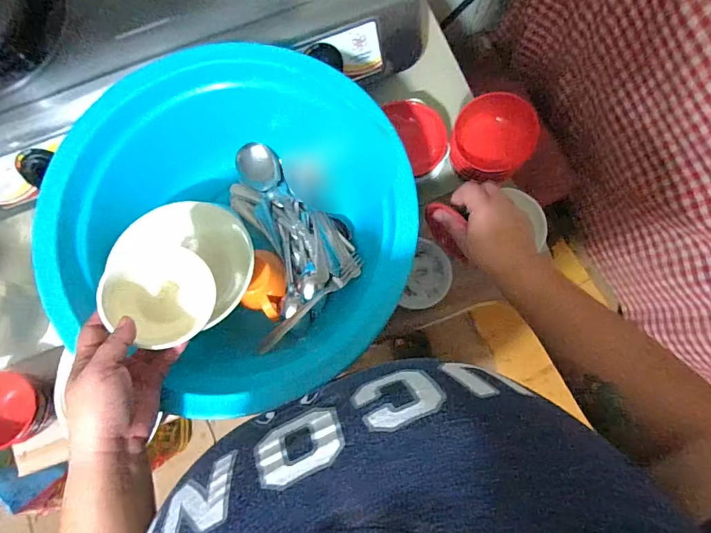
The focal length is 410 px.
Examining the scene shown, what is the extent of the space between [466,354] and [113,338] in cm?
103.0

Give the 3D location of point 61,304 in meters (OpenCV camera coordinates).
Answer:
(-0.307, 0.040, 0.428)

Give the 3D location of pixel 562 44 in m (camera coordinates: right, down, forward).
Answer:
(0.473, -0.506, 0.934)

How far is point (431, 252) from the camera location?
0.560 m

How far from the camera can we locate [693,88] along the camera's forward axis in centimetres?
68.9

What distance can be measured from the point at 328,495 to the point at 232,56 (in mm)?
468

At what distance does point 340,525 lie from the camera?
186 mm

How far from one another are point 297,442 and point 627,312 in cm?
117.7

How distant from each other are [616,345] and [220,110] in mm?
506

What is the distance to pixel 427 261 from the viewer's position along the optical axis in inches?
21.99

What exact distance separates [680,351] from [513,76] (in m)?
0.811

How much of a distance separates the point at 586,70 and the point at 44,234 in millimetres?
1047

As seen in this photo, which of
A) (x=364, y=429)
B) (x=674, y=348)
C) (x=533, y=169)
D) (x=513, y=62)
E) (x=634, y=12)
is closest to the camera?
(x=364, y=429)

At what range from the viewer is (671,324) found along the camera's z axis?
987mm

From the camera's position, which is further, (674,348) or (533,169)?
(533,169)

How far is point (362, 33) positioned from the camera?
1.780 ft

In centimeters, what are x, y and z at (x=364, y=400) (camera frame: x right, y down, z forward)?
(0.5, 7.8, 24.0)

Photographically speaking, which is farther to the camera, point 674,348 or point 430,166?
point 674,348

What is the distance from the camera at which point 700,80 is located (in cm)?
67.4

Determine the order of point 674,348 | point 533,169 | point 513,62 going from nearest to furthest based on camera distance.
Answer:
point 674,348
point 513,62
point 533,169

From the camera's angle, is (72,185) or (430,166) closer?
(72,185)

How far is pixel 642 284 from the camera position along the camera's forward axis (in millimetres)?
1012

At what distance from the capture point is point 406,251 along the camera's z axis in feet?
1.380
